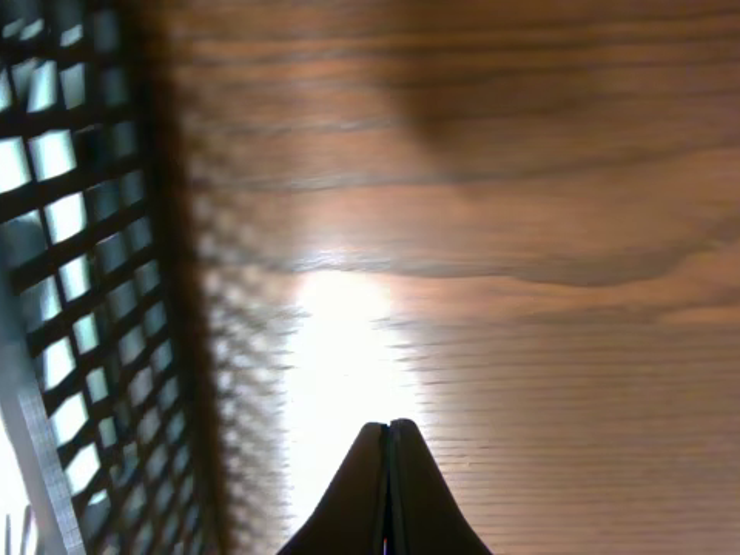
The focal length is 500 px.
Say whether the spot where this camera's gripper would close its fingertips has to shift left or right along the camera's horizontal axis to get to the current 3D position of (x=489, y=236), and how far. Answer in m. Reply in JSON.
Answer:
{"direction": "right", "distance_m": 0.034}

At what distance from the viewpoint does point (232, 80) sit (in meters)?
0.141

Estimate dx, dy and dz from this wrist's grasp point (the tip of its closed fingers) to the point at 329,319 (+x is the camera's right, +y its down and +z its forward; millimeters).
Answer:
(-16, -20, 71)

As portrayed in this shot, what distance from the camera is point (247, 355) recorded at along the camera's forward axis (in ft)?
0.566

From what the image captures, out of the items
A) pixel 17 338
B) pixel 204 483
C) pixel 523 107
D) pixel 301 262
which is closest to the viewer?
pixel 17 338

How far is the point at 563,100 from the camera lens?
0.453ft

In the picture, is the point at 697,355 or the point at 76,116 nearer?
the point at 76,116

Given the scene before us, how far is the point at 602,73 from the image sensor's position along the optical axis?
13.5cm

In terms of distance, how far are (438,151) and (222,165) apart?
0.064 m

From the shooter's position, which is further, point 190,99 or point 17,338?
point 190,99

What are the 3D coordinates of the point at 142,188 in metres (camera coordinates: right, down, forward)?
(-0.065, -0.025, 0.145)

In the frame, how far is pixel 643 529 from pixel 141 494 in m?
0.183

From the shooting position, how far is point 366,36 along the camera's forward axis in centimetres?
13.5

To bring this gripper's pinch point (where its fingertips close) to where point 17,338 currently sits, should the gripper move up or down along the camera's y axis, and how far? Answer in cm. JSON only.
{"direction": "up", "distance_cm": 2.2}

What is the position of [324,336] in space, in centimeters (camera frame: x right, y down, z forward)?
(-1.5, 2.0, 16.8)

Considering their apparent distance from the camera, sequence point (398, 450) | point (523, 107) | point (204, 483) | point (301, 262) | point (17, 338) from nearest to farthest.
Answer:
point (398, 450) → point (17, 338) → point (523, 107) → point (301, 262) → point (204, 483)

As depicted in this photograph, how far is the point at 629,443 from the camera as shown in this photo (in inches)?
6.99

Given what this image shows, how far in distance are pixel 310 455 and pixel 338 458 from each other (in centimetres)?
1.0

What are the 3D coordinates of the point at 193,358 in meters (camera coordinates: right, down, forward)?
(-0.061, 0.028, 0.174)

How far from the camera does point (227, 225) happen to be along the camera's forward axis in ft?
0.513

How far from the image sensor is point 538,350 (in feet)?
0.546

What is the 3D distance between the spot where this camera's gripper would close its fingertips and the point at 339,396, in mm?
83

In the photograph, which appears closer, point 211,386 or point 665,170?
point 665,170

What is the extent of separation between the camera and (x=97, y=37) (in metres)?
0.126

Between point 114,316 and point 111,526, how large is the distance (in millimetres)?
55

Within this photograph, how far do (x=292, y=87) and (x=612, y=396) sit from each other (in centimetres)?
14.6

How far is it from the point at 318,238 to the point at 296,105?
3.9 cm
